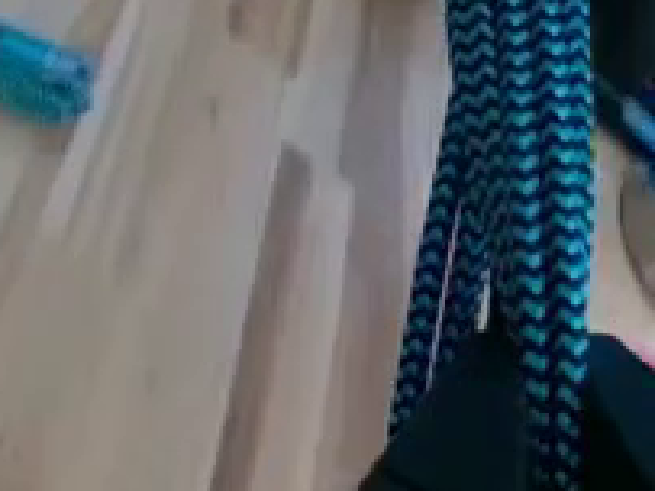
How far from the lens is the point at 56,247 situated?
0.365m

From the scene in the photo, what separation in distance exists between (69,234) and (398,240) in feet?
0.592

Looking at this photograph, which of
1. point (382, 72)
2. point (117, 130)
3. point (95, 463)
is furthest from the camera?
point (382, 72)

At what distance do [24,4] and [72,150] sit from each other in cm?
6.1

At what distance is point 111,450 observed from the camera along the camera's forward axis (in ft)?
1.132

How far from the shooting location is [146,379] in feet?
1.203

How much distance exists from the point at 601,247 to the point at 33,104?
0.393m

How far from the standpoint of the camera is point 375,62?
557mm

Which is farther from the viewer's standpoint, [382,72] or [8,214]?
[382,72]

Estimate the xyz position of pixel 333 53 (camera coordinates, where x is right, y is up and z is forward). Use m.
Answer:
(0.005, 0.098, 0.534)

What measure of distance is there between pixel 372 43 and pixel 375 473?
50.4 centimetres

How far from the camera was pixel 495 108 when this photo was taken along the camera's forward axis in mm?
96

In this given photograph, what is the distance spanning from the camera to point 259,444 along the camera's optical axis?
39.0cm

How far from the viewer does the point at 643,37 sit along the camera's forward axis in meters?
0.171

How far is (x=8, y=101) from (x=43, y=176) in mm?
28

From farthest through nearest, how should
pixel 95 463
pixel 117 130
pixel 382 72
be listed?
pixel 382 72 → pixel 117 130 → pixel 95 463

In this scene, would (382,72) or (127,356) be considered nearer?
(127,356)

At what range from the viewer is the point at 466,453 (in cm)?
7.7

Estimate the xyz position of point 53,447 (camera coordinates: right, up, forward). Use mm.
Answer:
(-81, -61, 333)

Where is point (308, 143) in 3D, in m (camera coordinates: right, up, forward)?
(-0.007, 0.047, 0.487)

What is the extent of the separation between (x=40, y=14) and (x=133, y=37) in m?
0.043

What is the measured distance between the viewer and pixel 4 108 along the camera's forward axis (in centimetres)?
37.4

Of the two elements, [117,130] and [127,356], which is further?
[117,130]
